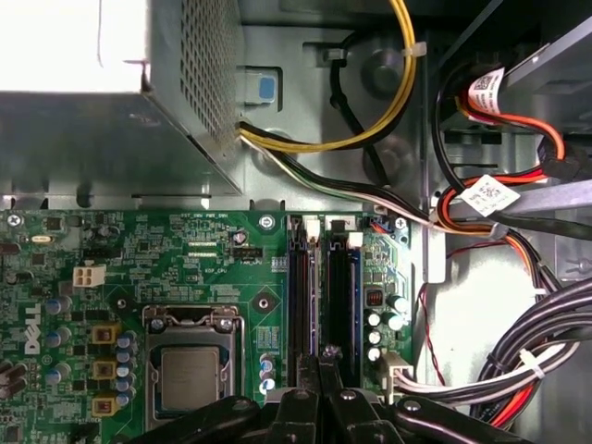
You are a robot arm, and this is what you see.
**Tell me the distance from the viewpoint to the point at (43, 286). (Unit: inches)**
7.6in

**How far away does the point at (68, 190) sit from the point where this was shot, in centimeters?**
18.0cm

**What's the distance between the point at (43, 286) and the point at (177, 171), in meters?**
0.122m

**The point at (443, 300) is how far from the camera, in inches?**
8.5in

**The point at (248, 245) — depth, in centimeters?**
19.7cm

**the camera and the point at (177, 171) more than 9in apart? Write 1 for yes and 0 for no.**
0

